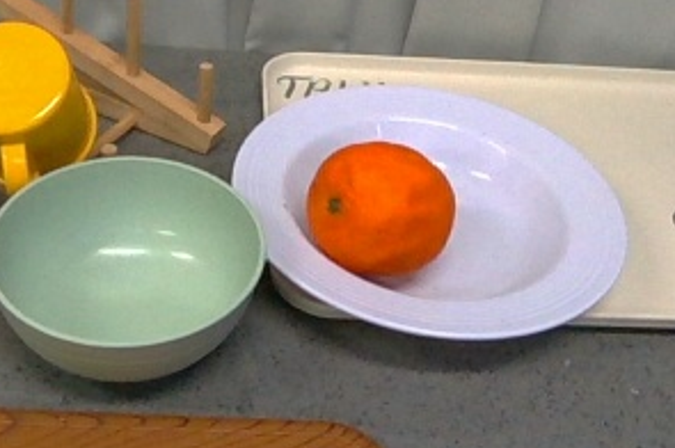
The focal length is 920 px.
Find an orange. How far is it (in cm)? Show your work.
Position in the image: (378, 200)
Edge pixels: (307, 209), (454, 209)
Apparent span = 454 - 307 = 147 px
True span: about 8.0 cm
Distance from the camera = focal length * true span / apparent span = 920 * 8.0 / 147 = 50.1 cm
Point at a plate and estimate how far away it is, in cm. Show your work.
Position in the image: (531, 257)
Edge pixels: (232, 173), (625, 252)
Apparent span = sqrt((625 - 232)^2 + (252 - 173)^2) = 401 px
True span: about 23.1 cm
Distance from the camera = focal length * true span / apparent span = 920 * 23.1 / 401 = 53.0 cm
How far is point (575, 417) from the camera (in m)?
0.447
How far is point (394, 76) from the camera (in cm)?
71.4
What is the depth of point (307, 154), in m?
0.571
